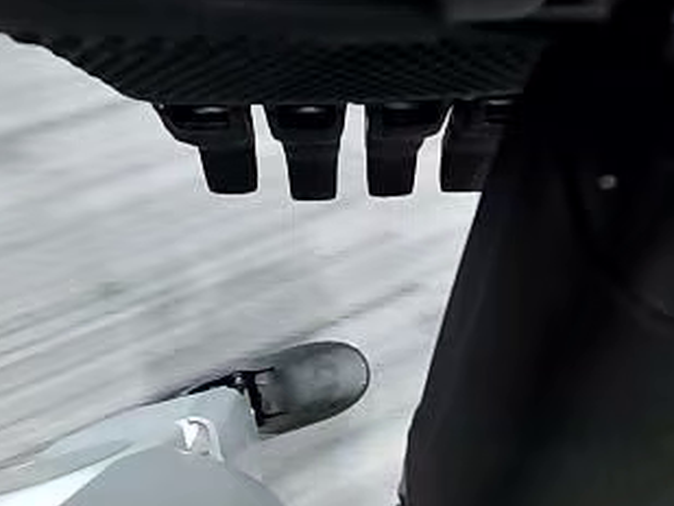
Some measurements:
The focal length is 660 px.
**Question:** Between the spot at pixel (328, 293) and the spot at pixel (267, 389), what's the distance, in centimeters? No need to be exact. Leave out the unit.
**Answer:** 13

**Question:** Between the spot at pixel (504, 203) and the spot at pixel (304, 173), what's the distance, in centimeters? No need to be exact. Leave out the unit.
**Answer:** 14

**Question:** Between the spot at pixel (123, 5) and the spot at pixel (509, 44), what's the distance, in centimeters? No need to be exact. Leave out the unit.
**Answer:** 4

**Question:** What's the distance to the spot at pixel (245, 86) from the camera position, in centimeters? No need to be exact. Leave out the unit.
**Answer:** 9

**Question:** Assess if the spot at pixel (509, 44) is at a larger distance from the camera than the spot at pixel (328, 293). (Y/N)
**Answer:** N

